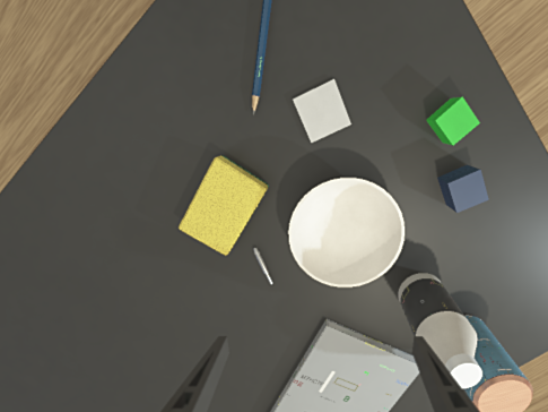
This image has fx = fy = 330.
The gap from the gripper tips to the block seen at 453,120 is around 0.310 metres.
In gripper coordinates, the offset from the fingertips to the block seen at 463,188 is 0.156 metres to the right, 0.001 metres up and 0.268 metres forward.
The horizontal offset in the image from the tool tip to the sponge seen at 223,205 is 0.111 metres to the left.
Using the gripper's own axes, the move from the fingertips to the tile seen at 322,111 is 0.002 metres to the right, 0.079 metres up and 0.297 metres forward.
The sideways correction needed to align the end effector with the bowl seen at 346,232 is 0.032 metres to the right.
